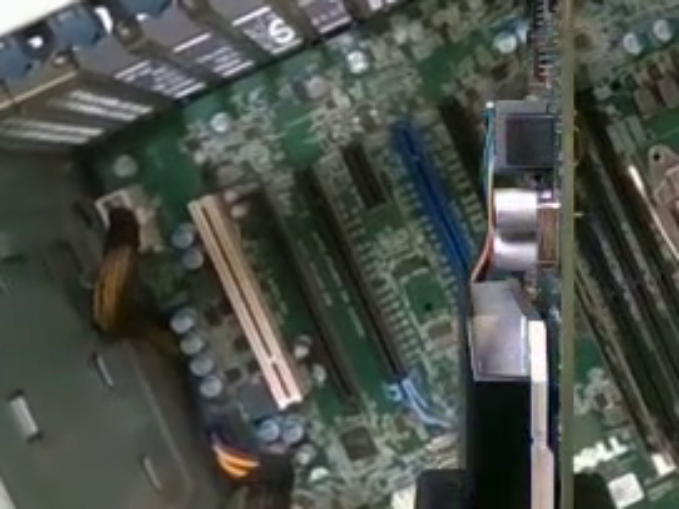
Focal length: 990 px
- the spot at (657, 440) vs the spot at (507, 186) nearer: the spot at (507, 186)
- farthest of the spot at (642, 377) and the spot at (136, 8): the spot at (642, 377)
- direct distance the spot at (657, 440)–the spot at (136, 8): 0.250 metres
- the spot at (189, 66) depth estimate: 0.338 metres
